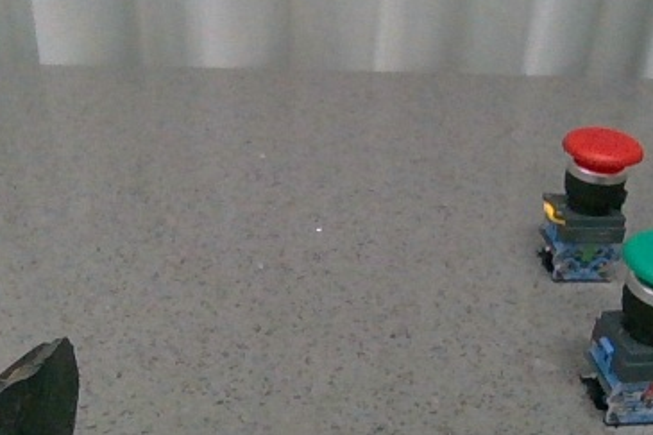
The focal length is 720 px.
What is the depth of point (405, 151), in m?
0.522
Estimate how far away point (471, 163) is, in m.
0.505
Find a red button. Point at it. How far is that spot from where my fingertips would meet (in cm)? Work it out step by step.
Where the fingertips would meet: at (357, 356), depth ≈ 10.2 cm
Red button: at (603, 151), depth ≈ 34.5 cm
Ahead = object depth - fingertip depth = 34.5 - 10.2 = 24.3 cm
Right of the fingertips ≈ 14.1 cm
Down from the fingertips ≈ -4.8 cm
Straight-line distance = √(ahead² + right² + down²) = √(24.3² + 14.1² + (-4.8)²) = 28.5 cm
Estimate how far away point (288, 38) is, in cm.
67.9
